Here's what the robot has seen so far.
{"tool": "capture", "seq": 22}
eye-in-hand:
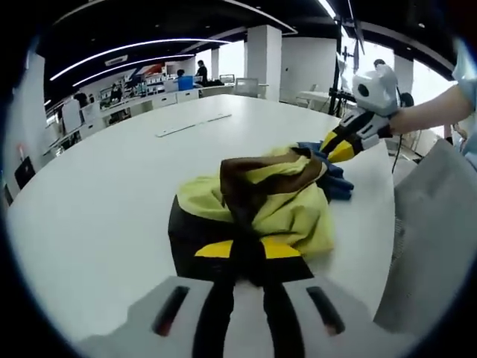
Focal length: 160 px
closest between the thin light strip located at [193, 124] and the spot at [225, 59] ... the thin light strip located at [193, 124]
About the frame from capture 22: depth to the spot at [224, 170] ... 12.8 centimeters
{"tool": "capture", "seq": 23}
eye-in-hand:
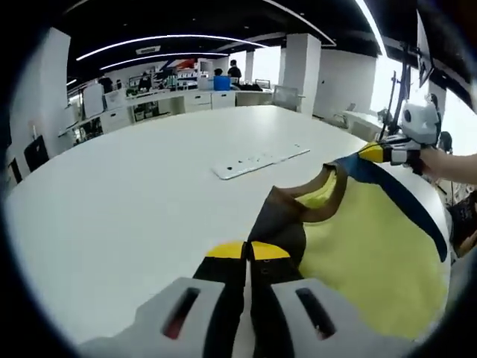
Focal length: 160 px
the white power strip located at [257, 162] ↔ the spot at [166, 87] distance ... 588.2 centimeters
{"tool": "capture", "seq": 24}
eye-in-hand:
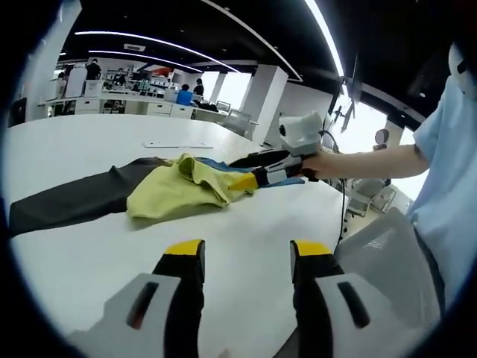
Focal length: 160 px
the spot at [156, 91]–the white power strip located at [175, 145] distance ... 578.6 centimeters
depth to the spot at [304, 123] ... 24.7 centimeters
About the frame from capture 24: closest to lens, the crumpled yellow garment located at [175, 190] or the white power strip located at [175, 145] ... the crumpled yellow garment
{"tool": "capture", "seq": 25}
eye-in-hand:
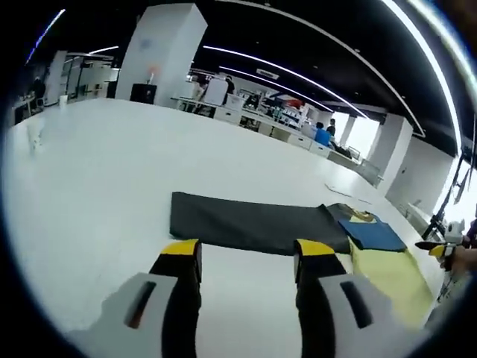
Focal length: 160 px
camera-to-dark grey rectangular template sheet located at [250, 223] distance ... 23.0 centimeters
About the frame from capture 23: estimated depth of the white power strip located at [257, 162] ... 33.7 centimeters
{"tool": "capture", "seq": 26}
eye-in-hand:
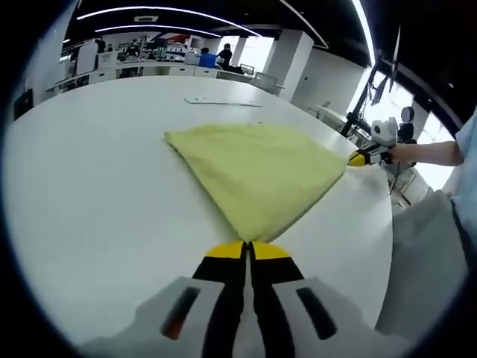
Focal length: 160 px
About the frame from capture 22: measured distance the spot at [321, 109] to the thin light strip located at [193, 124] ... 221.0 centimeters
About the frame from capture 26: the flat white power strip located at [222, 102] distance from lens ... 44.8 centimeters
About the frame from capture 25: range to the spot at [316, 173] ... 61.8 centimeters
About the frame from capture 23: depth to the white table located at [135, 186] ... 24.8 centimeters
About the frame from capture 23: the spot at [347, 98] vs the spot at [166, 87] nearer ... the spot at [347, 98]
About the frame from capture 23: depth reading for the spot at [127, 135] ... 46.4 centimeters
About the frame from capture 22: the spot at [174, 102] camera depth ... 202.0 centimeters
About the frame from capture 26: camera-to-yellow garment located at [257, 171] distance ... 20.5 centimeters
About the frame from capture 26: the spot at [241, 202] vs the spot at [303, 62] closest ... the spot at [241, 202]
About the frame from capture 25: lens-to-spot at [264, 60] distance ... 387.6 centimeters
